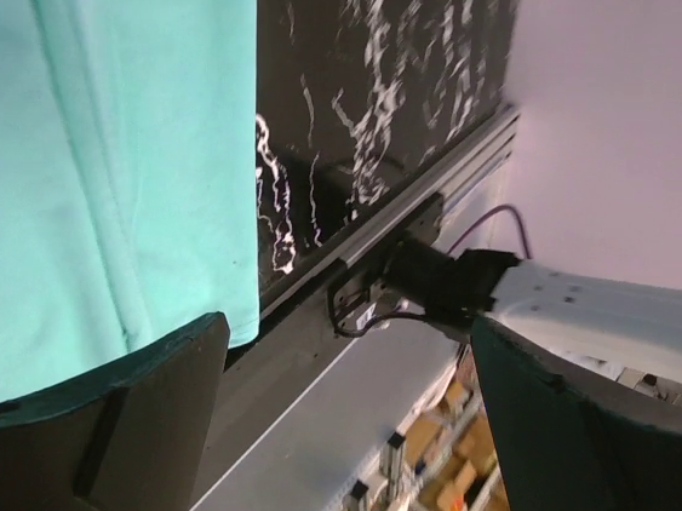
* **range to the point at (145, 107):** 23.2 cm
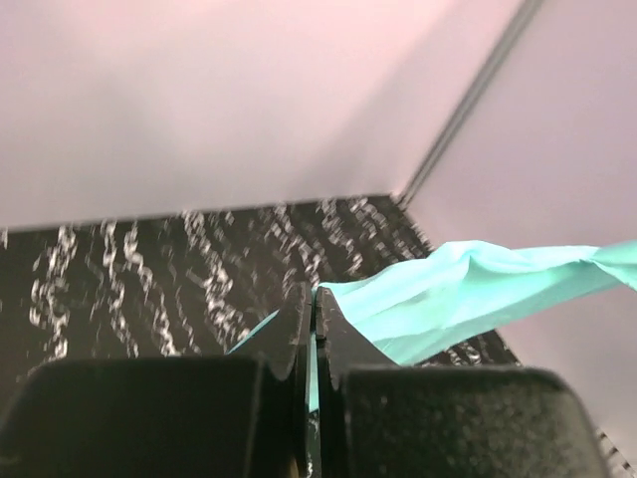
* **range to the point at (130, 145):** 66.9 cm
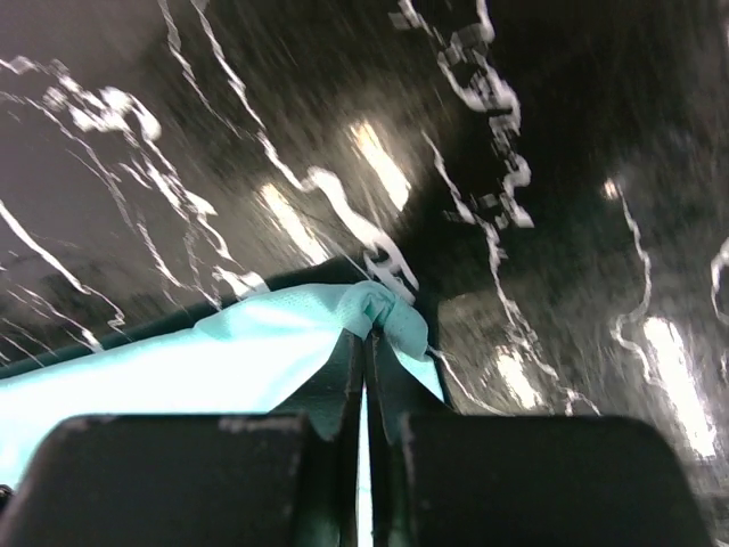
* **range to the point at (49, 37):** 12.2 cm
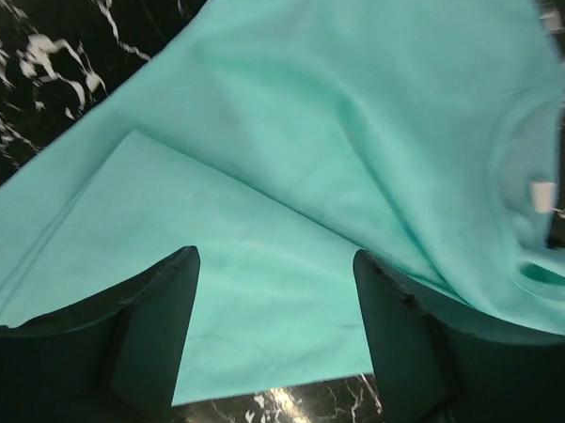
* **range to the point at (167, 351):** 11.0 cm
